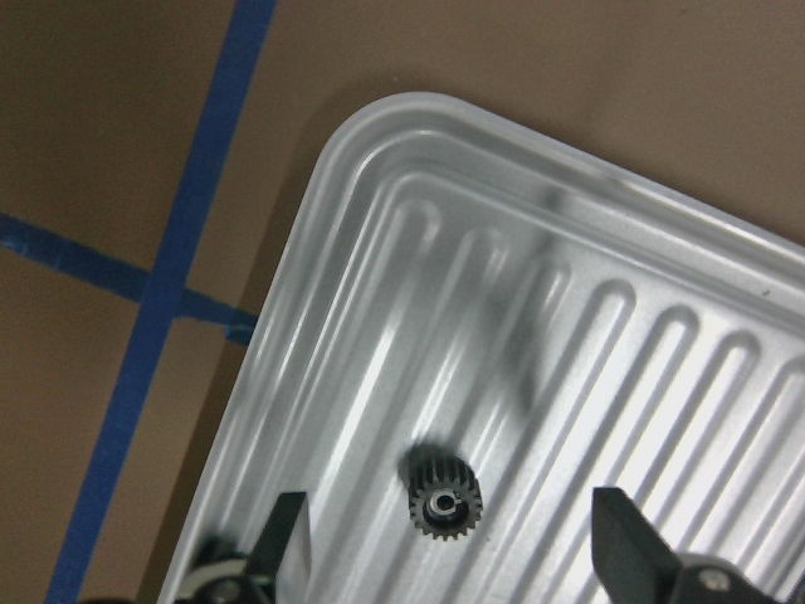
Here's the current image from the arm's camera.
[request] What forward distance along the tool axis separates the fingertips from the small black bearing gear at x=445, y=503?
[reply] 1.0cm
